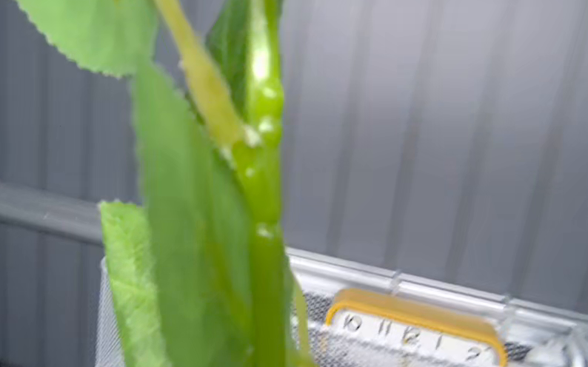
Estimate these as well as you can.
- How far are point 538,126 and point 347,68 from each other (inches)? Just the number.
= 7
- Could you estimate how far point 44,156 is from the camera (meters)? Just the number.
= 0.56
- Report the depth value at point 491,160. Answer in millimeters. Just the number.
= 439
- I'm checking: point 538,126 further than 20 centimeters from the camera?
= yes
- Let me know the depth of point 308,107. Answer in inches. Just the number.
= 19
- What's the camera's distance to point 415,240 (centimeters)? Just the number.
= 46
